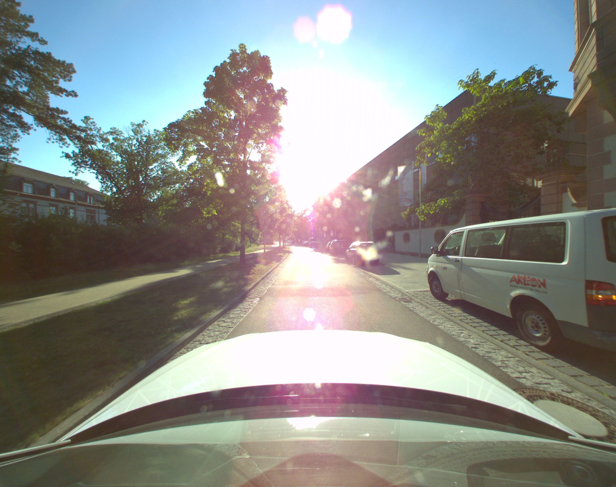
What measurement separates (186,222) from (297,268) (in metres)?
14.6

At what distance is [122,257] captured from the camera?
11.2 metres

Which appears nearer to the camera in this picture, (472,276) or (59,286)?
(472,276)

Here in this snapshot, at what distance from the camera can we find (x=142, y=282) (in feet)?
25.1

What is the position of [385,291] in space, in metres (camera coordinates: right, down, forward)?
(2.47, 1.50, 7.46)

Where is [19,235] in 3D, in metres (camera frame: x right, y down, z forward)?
(-8.47, -0.25, 6.99)

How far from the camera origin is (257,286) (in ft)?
27.4

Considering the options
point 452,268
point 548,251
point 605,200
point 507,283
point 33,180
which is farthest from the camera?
point 33,180

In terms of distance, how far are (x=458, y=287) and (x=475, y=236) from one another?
127 centimetres

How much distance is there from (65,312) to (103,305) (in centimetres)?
64

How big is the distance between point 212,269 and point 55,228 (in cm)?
540

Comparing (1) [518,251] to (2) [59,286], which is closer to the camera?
(1) [518,251]

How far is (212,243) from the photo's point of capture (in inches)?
810

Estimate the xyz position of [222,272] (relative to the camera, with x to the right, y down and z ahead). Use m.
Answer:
(-3.74, 1.25, 10.32)

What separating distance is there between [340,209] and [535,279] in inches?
2283

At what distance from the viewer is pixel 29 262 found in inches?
296

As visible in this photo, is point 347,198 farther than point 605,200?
Yes

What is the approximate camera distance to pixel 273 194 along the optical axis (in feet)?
44.6

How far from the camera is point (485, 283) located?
4.34 m

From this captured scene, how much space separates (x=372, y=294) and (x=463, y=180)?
13247 mm

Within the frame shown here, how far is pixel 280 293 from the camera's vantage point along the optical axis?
7254 millimetres

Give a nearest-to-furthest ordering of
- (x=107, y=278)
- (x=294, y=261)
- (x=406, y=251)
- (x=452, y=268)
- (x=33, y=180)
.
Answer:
(x=452, y=268) → (x=107, y=278) → (x=294, y=261) → (x=406, y=251) → (x=33, y=180)

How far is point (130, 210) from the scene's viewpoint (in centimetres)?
4146
